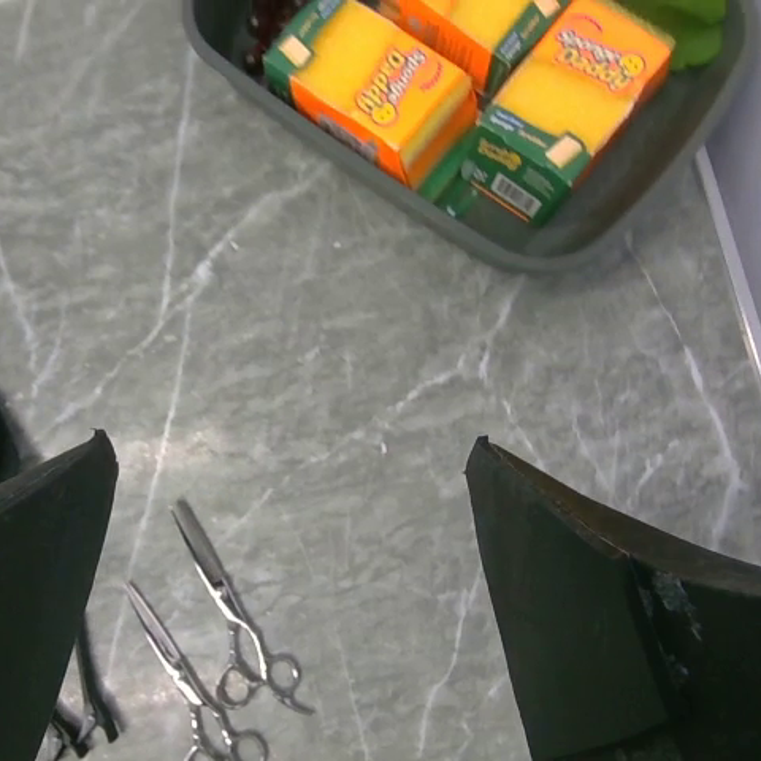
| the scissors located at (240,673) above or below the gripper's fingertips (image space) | Below |
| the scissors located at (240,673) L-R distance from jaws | Left 42 mm |
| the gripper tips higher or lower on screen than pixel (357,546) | Higher |
